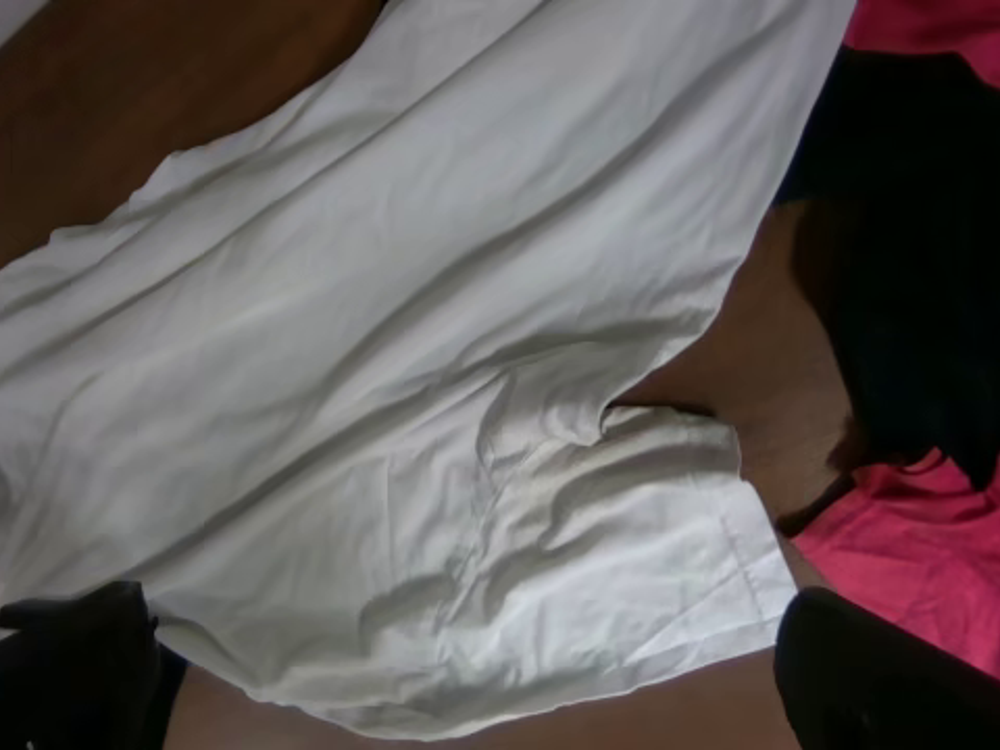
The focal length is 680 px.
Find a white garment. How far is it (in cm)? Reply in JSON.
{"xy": [251, 407], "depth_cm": 41.6}
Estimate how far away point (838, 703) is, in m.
0.082
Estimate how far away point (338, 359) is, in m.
0.398
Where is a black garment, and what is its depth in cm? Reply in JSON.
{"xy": [932, 148], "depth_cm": 28.9}
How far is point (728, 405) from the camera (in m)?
0.352
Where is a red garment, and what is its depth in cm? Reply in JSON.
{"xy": [996, 569], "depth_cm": 30.6}
